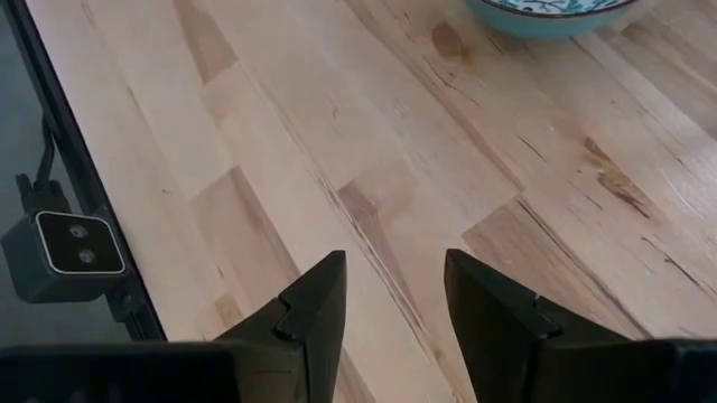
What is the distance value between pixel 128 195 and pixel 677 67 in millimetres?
349

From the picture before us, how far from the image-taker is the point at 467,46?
224mm

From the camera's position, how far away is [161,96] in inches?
10.56

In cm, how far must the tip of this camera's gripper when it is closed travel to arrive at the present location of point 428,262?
9.6

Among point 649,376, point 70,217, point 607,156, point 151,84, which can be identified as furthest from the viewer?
point 151,84

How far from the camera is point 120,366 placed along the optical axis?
0.035m

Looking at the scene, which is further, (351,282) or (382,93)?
(382,93)

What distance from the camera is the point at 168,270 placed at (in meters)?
0.235

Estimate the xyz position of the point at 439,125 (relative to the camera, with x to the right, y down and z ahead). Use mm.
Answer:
(45, -46, 217)

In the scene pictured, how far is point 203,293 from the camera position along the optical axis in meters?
0.226

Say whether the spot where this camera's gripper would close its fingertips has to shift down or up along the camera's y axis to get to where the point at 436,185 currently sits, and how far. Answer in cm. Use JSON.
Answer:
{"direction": "up", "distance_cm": 2.8}

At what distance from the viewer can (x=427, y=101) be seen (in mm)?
222

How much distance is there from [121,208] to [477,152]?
0.243m

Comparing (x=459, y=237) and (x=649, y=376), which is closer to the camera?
(x=649, y=376)

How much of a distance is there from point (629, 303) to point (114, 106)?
0.359 meters

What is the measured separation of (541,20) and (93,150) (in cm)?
30.7

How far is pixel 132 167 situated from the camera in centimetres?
26.0

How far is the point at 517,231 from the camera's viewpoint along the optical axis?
0.638ft

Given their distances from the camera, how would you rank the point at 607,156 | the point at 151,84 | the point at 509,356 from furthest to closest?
the point at 151,84, the point at 607,156, the point at 509,356

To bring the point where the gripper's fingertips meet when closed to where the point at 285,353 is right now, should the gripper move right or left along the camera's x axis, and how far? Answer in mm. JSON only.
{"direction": "left", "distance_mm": 22}

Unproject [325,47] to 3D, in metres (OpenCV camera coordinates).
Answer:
(-0.026, -0.106, 0.247)

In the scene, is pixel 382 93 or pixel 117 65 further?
pixel 117 65

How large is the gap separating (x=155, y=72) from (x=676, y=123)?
1.116 ft

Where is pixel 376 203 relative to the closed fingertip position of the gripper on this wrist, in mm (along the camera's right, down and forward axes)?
(-3, -18, 105)

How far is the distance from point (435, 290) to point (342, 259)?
112mm

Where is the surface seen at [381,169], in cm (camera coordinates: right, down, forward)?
(1.0, -2.0, 21.9)

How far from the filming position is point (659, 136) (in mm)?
189
